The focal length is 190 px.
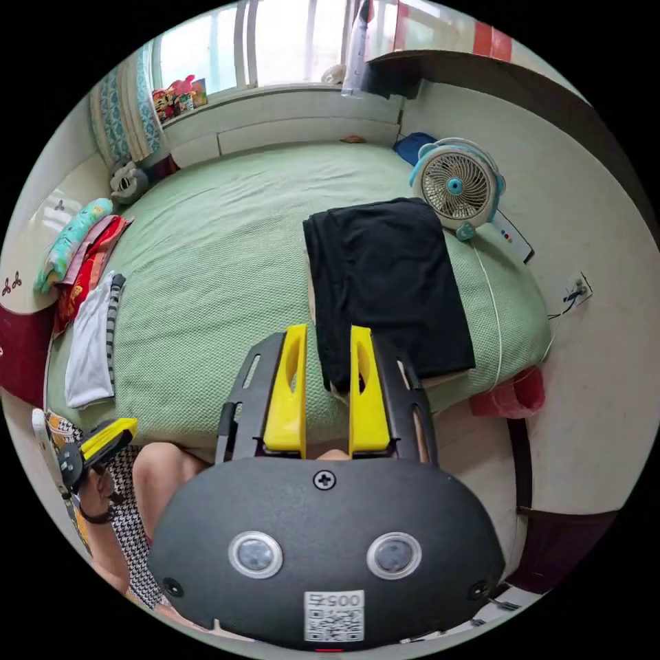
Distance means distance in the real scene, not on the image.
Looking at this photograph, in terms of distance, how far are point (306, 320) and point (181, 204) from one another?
29.76 inches

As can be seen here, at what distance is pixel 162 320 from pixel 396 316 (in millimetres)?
455

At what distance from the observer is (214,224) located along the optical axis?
17.01 inches

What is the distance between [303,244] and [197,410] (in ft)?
1.254

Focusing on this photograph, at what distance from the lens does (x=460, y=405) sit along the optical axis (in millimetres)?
670

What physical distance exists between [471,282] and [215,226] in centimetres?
67.4

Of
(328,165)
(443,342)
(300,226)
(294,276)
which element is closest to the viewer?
(443,342)

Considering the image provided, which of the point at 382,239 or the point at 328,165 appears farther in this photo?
the point at 328,165

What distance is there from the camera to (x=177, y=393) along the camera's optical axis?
265mm

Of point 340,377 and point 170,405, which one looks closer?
point 340,377

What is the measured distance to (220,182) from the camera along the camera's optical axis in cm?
58.2

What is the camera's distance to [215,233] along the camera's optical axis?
41.4 cm

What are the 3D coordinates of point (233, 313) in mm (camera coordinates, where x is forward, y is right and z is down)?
(328, -182, -38)

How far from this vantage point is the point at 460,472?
55.4cm

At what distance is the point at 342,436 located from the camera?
28.7 cm

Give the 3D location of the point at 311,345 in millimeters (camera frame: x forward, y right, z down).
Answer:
(297, -31, 17)

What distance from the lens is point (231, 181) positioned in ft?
1.906

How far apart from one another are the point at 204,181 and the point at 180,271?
2.119ft

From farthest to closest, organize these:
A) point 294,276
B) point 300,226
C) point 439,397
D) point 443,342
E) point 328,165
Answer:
1. point 328,165
2. point 300,226
3. point 294,276
4. point 439,397
5. point 443,342

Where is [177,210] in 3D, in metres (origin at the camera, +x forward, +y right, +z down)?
(0.496, -0.585, -0.471)

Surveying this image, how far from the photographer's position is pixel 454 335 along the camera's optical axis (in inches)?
10.18

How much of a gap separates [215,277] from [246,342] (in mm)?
182

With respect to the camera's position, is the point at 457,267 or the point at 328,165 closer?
the point at 457,267
